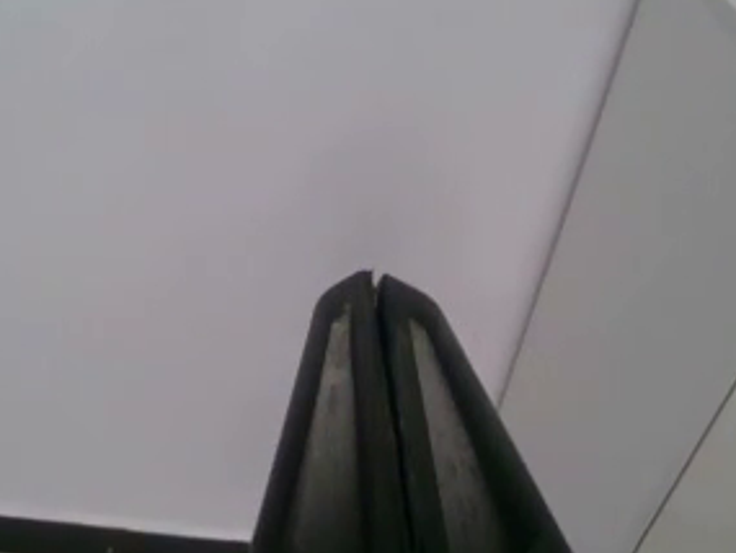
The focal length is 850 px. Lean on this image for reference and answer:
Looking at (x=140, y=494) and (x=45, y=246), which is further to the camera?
(x=140, y=494)

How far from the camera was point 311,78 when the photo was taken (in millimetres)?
572

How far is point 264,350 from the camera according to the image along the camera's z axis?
0.712 metres

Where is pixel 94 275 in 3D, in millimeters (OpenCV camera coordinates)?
(-218, -1, 666)

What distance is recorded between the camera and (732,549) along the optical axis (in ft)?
1.432

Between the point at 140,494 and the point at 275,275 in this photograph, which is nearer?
the point at 275,275

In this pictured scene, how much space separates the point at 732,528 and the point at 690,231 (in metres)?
0.148

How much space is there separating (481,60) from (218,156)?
190mm

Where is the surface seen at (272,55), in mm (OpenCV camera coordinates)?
(-63, -143, 563)

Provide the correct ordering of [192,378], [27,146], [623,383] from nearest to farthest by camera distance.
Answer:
[623,383]
[27,146]
[192,378]

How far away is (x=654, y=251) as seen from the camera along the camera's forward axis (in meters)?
0.465

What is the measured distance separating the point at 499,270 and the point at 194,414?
11.98 inches

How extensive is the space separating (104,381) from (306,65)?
0.343 meters

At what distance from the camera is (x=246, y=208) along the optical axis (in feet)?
2.068

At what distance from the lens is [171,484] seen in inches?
32.36

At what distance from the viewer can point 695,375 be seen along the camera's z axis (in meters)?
0.405

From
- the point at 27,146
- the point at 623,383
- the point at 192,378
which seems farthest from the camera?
the point at 192,378

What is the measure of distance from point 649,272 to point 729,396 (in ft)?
0.368

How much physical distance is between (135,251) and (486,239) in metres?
0.268

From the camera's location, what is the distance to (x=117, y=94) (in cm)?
57.7

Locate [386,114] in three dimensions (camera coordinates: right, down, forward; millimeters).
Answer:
(11, -108, 586)

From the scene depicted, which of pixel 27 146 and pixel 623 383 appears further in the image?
pixel 27 146

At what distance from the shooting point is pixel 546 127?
0.591 m
